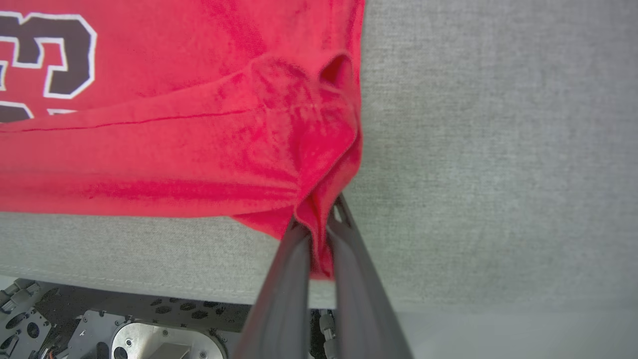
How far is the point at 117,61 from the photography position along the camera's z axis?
11.8 centimetres

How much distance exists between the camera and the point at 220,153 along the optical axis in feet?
0.388

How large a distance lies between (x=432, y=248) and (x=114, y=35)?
0.190 m

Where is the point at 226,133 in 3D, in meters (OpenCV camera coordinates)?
(-0.044, -0.021, 0.117)

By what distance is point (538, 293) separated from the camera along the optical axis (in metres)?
0.122

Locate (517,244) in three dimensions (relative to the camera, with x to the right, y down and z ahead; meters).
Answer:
(0.100, 0.033, 0.120)

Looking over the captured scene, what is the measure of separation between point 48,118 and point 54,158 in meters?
0.022

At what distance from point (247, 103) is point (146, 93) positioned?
54 mm

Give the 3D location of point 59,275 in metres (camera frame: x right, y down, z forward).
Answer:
(-0.157, 0.060, 0.140)

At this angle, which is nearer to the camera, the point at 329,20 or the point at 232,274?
the point at 329,20

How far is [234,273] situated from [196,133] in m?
0.078

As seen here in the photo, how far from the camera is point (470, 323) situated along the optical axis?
125 millimetres

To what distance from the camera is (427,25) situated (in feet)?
0.368

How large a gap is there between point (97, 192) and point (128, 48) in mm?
76

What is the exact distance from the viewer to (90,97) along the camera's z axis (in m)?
0.121

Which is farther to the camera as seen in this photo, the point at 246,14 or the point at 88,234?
the point at 88,234

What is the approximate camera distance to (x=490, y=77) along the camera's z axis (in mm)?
112

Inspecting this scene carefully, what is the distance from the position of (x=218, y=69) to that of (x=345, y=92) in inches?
2.48

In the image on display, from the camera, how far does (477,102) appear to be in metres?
0.114

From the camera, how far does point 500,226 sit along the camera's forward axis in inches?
4.70
